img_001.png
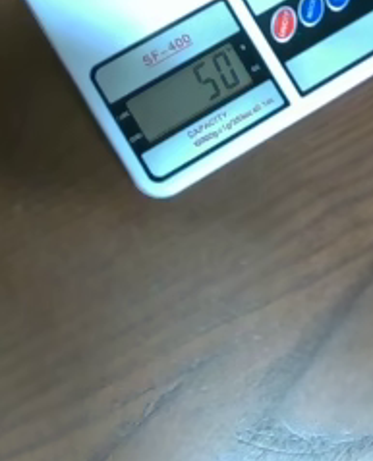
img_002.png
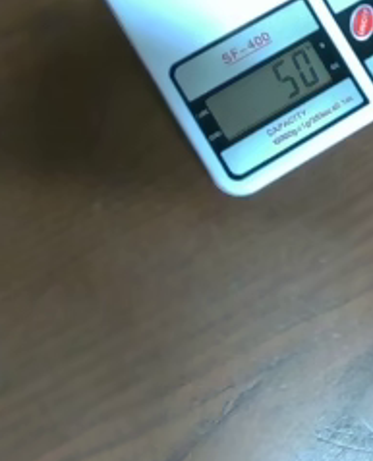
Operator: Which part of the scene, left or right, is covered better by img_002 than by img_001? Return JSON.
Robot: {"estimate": "left"}
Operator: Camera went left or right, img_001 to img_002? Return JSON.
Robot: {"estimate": "left"}
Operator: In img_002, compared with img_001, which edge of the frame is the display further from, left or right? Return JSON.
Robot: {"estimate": "left"}
